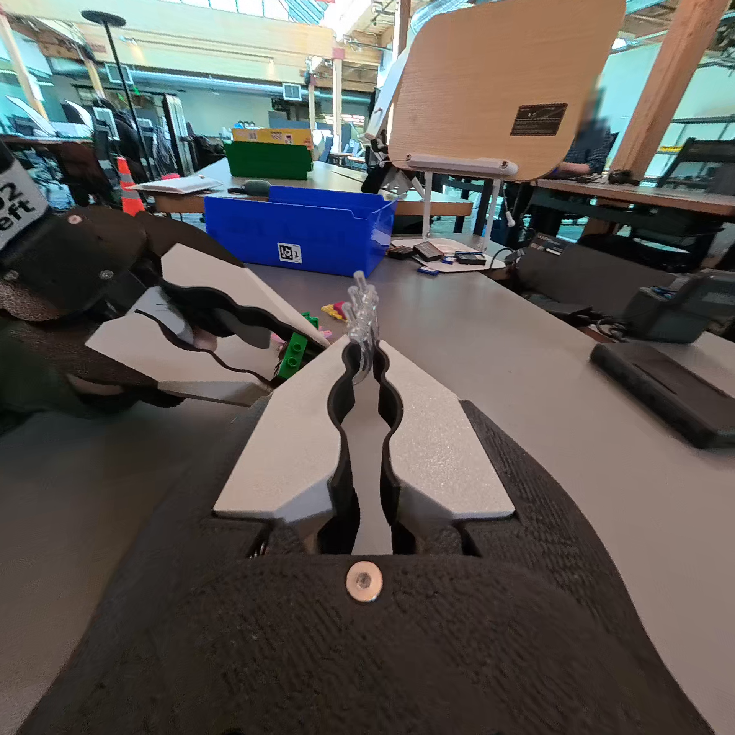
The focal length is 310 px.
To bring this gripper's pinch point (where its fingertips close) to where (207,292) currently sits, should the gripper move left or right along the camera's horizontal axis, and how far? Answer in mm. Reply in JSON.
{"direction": "left", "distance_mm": 83}

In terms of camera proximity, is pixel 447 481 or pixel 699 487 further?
pixel 699 487

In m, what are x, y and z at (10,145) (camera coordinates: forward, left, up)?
(2.841, 3.288, 2.044)

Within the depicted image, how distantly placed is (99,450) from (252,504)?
216mm

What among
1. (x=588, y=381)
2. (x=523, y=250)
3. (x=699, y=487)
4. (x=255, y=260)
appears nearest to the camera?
(x=699, y=487)

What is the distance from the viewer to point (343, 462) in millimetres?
75

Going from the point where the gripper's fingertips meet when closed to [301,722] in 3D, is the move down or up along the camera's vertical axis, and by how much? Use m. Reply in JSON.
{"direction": "down", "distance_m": 0.057}

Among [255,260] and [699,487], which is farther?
[255,260]

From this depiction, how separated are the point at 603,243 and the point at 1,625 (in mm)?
2719

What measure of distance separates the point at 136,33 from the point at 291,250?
7243mm

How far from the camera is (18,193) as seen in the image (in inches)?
5.58

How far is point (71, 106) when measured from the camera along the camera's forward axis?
4.421 meters

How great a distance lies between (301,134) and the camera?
1.043m

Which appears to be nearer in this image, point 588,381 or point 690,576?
point 690,576

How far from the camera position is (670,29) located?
6.092ft

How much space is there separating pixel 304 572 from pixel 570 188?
2.224 meters

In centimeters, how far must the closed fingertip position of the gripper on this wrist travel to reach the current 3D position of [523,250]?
59.3

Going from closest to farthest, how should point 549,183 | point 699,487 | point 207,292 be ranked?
point 207,292, point 699,487, point 549,183

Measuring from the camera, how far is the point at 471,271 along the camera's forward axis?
56.9 centimetres

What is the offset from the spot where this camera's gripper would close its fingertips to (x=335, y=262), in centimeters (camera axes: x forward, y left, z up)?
(35.0, 5.2, 15.7)

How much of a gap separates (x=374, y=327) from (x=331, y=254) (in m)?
0.404

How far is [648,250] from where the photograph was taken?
1881 mm

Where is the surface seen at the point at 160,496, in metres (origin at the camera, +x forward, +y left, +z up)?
(0.186, 0.125, -0.078)

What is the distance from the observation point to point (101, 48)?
486.2 cm

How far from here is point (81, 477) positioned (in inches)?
7.62

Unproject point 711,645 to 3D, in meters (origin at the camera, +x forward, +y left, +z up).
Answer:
(0.140, -0.157, -0.127)

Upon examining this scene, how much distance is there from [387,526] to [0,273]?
0.768 feet
